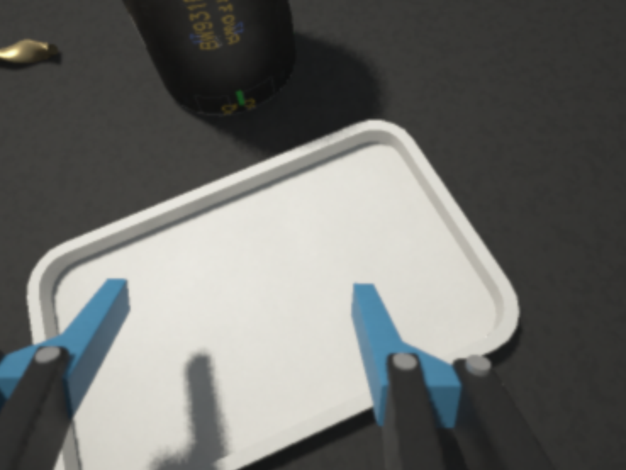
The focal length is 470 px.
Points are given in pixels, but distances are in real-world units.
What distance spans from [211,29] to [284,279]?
3.72 inches

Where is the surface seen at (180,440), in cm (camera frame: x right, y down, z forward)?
(-4.4, 6.6, 15.8)

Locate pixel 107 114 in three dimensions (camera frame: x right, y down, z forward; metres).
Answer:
(-0.099, -0.058, 0.211)

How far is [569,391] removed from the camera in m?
0.163

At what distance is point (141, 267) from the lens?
0.589ft

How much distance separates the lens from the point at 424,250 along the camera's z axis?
179 mm

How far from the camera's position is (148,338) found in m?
0.170

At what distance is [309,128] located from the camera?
0.204 meters

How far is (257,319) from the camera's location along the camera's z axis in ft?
0.561

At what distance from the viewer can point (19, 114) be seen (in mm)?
213

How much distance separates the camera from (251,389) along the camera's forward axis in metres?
0.163

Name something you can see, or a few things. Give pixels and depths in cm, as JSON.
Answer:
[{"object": "tray", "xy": [258, 313], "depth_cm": 17.2}]
